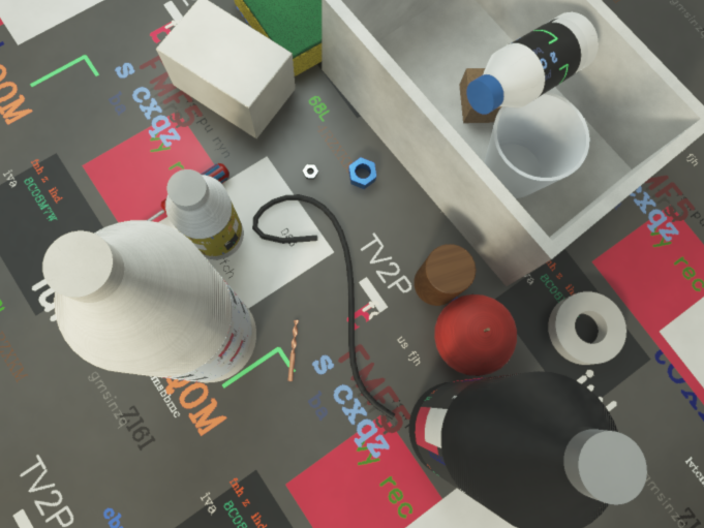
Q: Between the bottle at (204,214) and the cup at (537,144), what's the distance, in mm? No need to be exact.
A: About 343 mm.
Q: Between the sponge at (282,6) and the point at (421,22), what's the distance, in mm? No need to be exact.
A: About 154 mm.
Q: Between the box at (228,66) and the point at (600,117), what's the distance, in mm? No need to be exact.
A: About 379 mm.
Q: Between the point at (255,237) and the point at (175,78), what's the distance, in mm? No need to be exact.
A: About 181 mm.
